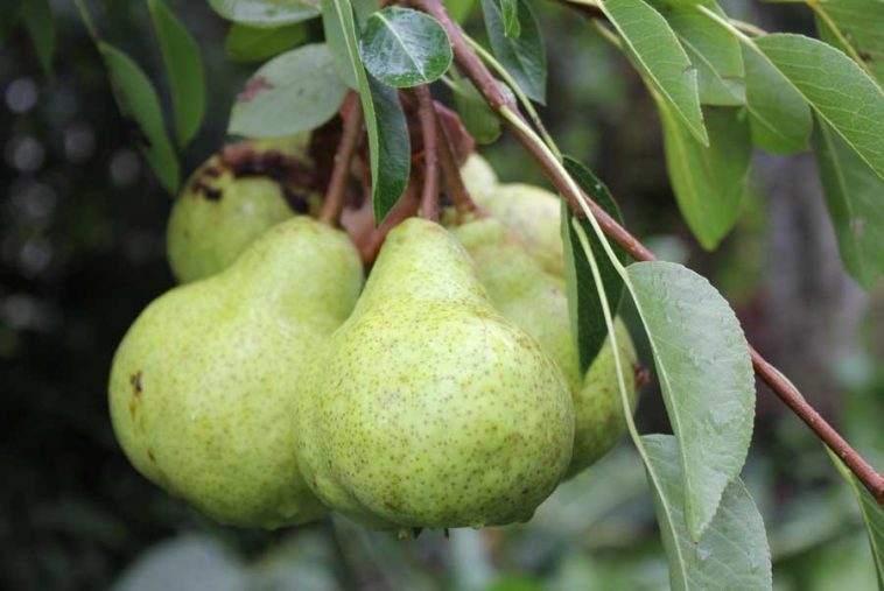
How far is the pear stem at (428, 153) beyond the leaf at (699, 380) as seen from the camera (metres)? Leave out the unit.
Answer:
0.093
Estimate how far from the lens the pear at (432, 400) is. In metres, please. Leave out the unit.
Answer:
0.477
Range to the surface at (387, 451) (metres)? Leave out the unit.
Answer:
0.479
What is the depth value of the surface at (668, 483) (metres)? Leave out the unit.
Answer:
0.488
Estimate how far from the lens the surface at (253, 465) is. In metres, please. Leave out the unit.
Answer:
0.529
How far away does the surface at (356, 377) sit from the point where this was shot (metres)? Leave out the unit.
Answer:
0.487
